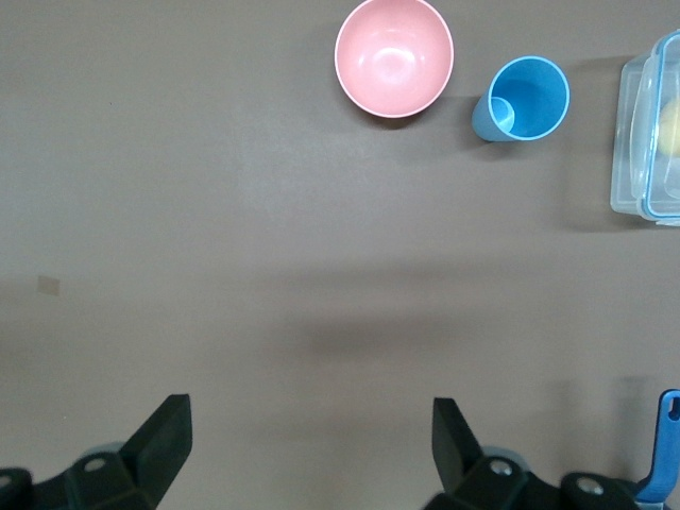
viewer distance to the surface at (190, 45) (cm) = 52.2
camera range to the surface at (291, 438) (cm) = 58.3
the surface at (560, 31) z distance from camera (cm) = 51.5
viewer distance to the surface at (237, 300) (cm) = 56.0
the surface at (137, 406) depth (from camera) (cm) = 58.0
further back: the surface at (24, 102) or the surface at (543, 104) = surface at (24, 102)
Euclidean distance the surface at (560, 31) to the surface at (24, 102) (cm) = 69.6
